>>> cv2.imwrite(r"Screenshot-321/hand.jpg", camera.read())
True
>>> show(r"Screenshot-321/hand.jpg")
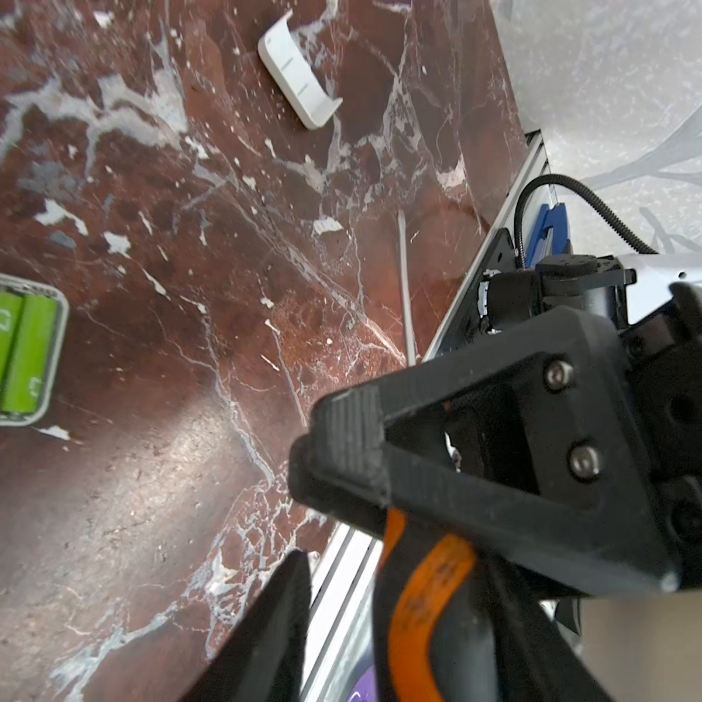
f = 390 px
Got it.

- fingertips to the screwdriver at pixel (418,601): 0.020 m.
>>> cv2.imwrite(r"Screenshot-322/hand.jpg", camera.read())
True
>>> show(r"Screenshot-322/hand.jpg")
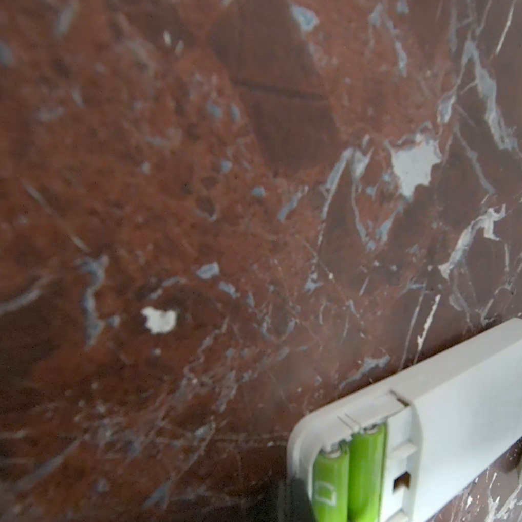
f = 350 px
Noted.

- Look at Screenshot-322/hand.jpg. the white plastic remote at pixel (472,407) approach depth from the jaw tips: 0.034 m.
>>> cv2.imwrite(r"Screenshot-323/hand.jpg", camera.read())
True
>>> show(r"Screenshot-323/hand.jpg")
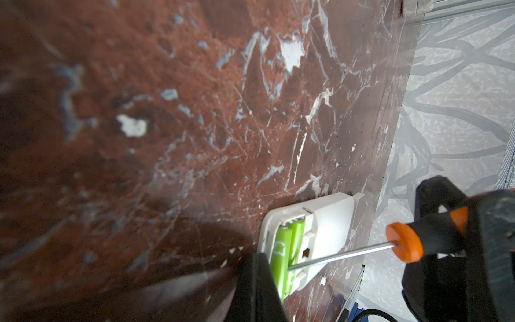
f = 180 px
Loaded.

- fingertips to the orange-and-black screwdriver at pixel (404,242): 0.080 m.
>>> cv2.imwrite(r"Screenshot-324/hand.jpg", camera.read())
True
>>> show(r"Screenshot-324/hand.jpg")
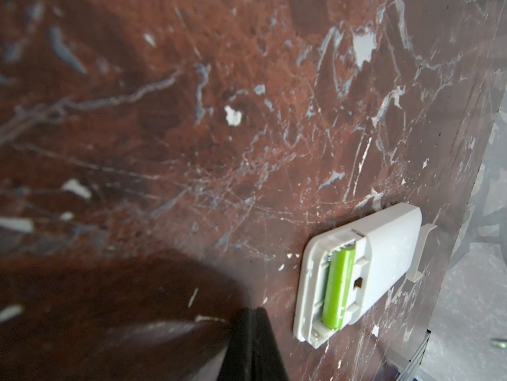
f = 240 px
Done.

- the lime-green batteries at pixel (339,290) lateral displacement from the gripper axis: Right by 0.042 m.
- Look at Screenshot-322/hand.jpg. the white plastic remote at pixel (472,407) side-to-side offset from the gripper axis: Right by 0.069 m.
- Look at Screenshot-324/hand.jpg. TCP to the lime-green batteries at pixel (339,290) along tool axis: 0.019 m.
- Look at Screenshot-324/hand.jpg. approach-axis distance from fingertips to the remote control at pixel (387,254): 0.050 m.
